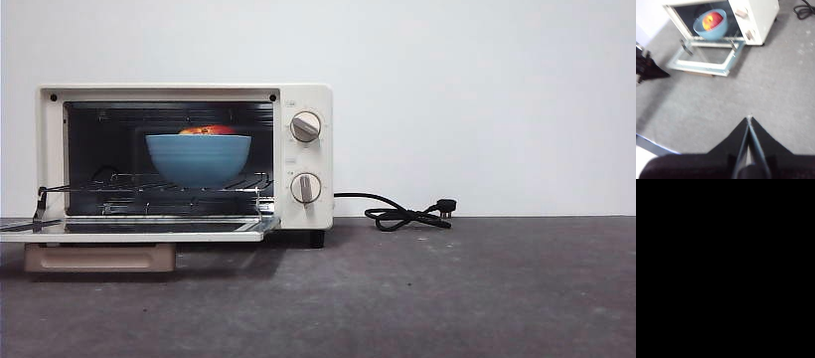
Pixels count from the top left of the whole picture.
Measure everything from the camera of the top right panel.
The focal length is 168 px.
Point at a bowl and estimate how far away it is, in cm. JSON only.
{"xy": [710, 30], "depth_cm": 52.8}
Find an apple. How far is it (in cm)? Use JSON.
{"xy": [712, 20], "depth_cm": 54.5}
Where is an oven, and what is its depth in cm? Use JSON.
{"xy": [758, 15], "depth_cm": 52.6}
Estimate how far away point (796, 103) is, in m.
0.45
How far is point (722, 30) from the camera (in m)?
0.55
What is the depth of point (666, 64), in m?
0.74
